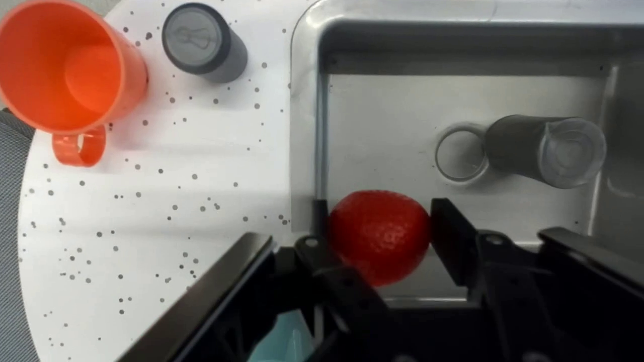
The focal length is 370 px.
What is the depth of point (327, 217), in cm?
14.8
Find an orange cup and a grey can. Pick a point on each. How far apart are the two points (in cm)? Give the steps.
Orange cup: at (72, 67), depth ≈ 19.8 cm
Grey can: at (204, 48), depth ≈ 14.7 cm
Difference in the image plane ≈ 8.7 cm
Depth difference = 19.8 - 14.7 = 5.1 cm
Total distance = √(difference in the image plane² + depth difference²) = √(8.7² + 5.1²) = 10.1 cm
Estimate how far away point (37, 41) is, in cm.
17.8
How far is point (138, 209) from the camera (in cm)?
21.7
